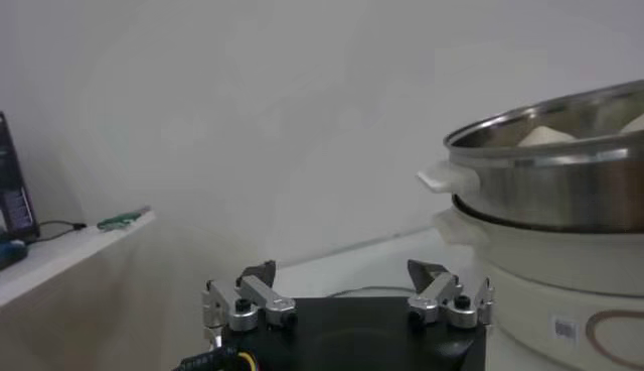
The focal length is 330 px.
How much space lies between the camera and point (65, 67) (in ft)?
2.16

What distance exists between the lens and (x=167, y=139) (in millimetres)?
683

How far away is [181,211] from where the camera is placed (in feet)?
2.35

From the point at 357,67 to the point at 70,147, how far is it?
62.1 centimetres

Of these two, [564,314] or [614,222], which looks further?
[564,314]

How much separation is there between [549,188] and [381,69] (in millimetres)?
452

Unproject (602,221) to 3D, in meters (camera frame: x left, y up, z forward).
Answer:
(-0.202, -0.024, 0.238)

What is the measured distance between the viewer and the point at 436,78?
2.097ft

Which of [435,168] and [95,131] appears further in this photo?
[95,131]

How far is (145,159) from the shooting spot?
0.69m

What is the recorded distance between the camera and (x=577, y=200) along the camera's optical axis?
24.4 cm

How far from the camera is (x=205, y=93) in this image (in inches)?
26.00

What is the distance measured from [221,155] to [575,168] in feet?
1.97

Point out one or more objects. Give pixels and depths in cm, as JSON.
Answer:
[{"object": "steamer", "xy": [548, 166], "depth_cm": 25.0}]

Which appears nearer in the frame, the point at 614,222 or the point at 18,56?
the point at 614,222

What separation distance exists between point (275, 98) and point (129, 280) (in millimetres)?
535

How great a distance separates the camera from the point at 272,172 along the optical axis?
69.2 centimetres

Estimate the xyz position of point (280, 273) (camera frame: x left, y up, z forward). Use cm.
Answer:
(9.5, -17.9, 69.7)
